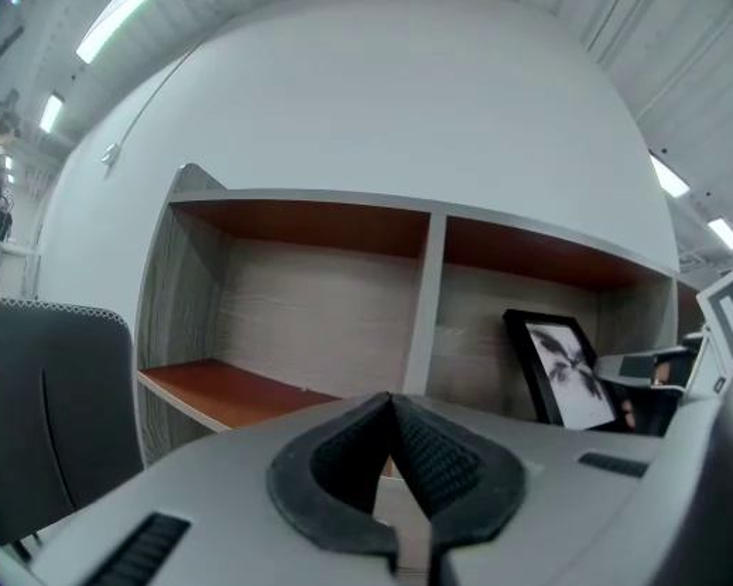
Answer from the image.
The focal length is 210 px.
need distance pixel (x=469, y=144) to the red-brown floor near (x=225, y=387)
I need it in cm. Roughly is fine.
about 51 centimetres
Length of the straight line joining pixel (x=287, y=398) and pixel (x=441, y=236) in cm? Roughly is fine.
about 25 centimetres
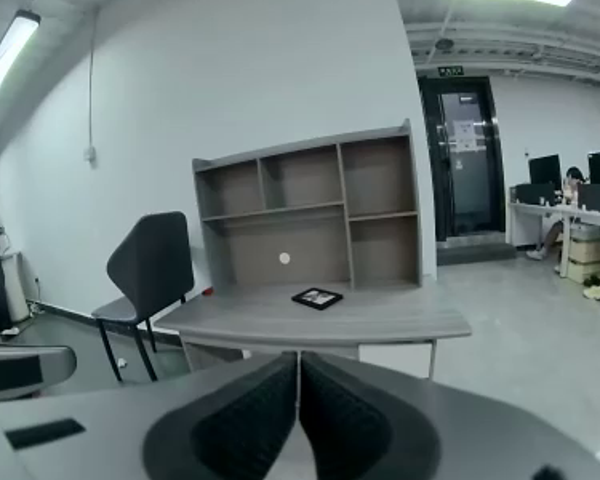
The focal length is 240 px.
need distance the chair near (x=152, y=271) to the counter near (x=373, y=325)
I need it in cm. Roughly is fine.
about 84 centimetres
Length of the straight line joining pixel (x=96, y=264) and pixel (x=226, y=250) in cm? Roughly is fine.
about 120 centimetres
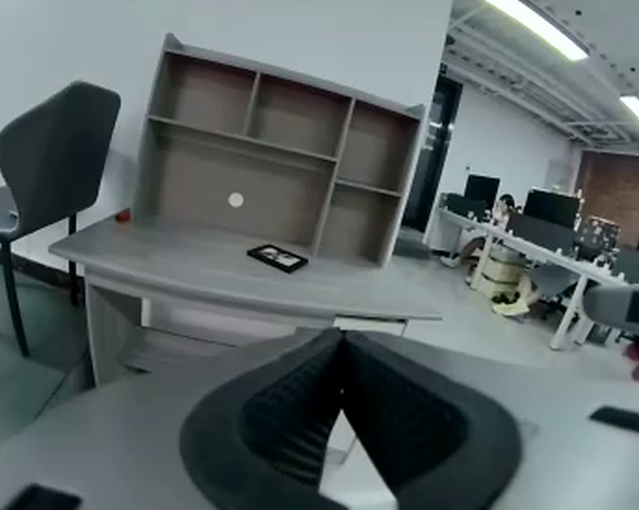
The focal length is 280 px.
need distance the counter near (x=162, y=256) to pixel (x=251, y=17)
I need it in cm. Roughly is fine.
about 84 centimetres
Length of the straight line joining pixel (x=117, y=210) and pixel (x=491, y=277) in cm? Roughly is fine.
about 342 centimetres
